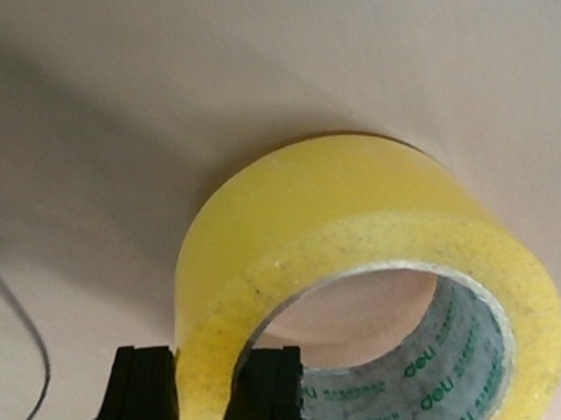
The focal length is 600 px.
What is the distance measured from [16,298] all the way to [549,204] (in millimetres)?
184

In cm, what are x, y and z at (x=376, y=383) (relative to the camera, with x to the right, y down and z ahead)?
(3.1, 5.7, 20.0)

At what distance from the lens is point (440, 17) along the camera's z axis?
0.536 feet

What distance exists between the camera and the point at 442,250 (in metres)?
0.136

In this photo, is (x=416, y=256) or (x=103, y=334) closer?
(x=416, y=256)

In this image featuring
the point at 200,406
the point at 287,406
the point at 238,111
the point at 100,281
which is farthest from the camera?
the point at 100,281

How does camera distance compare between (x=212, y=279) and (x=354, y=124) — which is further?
(x=354, y=124)

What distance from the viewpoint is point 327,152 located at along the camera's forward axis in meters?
0.167

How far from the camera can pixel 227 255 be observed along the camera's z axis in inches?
5.70

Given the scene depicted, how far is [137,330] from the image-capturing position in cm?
21.2

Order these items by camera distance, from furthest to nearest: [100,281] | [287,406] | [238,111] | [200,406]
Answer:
[100,281], [238,111], [200,406], [287,406]

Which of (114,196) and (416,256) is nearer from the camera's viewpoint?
(416,256)

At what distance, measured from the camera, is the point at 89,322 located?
20.9 centimetres

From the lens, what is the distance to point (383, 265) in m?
0.135

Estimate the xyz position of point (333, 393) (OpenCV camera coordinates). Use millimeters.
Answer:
(17, 60, 201)

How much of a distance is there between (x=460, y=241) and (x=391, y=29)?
0.064 metres

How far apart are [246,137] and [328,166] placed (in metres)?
0.031

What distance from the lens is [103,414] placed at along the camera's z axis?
0.397ft

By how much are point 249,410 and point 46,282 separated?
0.338 feet

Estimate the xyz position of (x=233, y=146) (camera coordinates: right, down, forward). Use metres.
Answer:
(-0.014, -0.019, 0.177)

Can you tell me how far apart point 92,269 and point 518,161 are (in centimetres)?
14.3

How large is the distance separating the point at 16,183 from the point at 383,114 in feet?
0.369

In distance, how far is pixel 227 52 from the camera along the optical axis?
6.32 inches
